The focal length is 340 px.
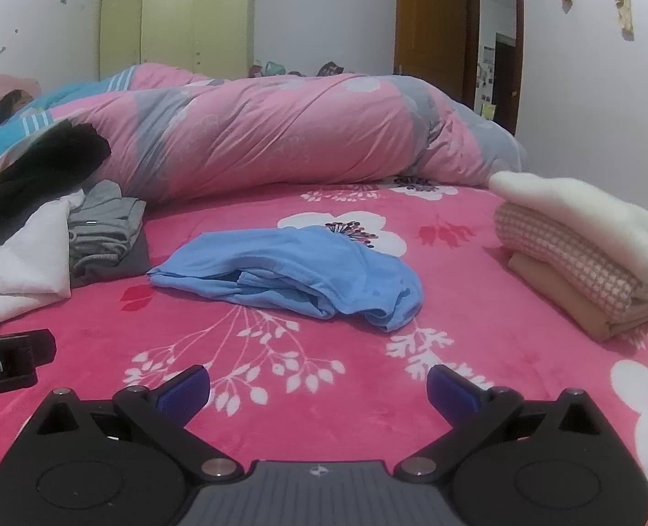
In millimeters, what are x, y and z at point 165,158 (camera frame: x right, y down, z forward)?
(-308, -209, 600)

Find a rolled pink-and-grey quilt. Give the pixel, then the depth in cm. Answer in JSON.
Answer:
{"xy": [277, 128], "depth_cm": 65.7}

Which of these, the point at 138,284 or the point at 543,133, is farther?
the point at 543,133

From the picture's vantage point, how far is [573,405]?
0.232 ft

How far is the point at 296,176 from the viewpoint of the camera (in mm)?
749

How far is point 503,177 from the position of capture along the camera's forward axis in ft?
1.578

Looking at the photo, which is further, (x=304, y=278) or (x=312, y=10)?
(x=312, y=10)

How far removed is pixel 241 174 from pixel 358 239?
293mm

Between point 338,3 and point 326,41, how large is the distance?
34.5 centimetres

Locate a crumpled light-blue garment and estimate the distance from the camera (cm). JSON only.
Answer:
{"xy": [295, 274], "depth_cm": 36.8}

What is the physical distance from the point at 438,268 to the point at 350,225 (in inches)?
7.43

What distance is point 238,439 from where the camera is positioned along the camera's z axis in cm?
23.1

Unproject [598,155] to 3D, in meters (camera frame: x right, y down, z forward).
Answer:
(1.259, -0.526, 1.140)

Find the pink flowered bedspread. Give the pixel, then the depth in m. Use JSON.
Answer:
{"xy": [368, 376], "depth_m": 0.297}

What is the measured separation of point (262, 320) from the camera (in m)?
0.376

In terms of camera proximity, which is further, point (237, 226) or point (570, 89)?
point (570, 89)

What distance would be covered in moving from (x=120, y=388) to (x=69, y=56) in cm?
213.9

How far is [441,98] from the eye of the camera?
85.6 centimetres

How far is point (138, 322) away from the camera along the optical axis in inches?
14.25

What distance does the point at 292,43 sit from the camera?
2122mm
